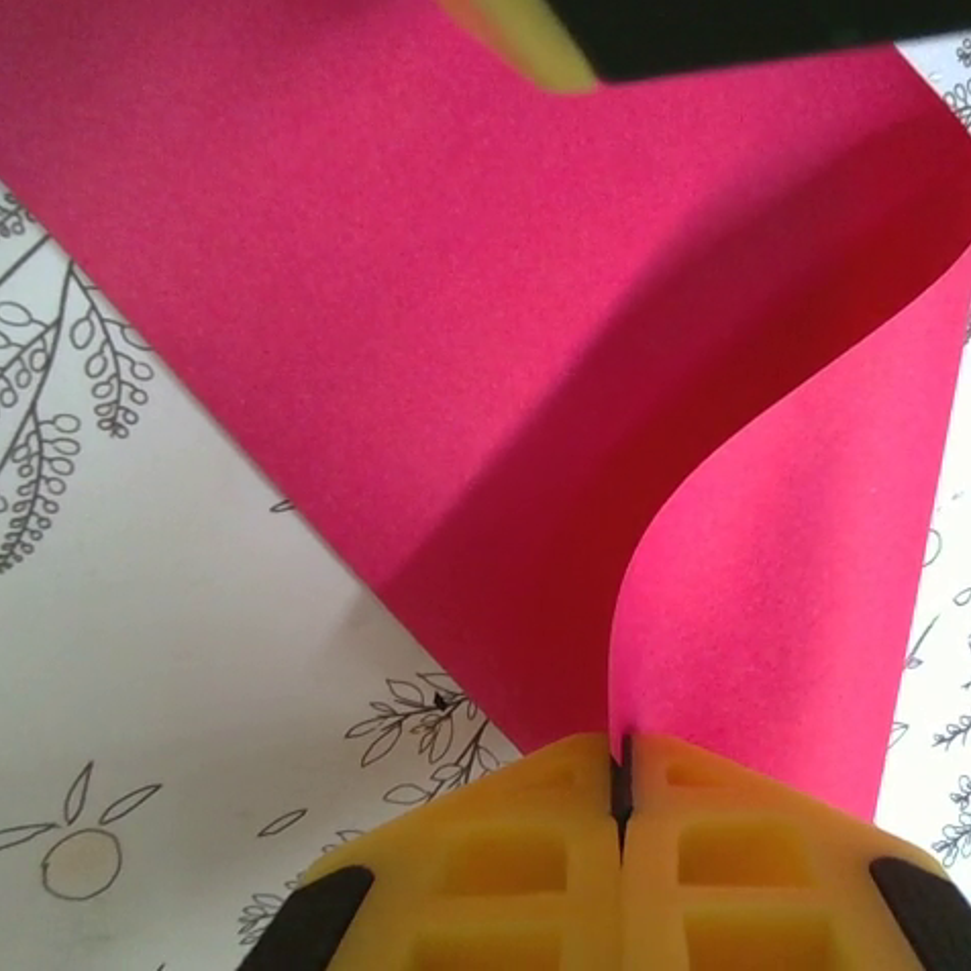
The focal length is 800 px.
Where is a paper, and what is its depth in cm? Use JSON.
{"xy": [480, 307], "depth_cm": 8.6}
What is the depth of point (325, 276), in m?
0.082
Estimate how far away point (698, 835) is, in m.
0.070
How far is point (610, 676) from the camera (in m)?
0.092
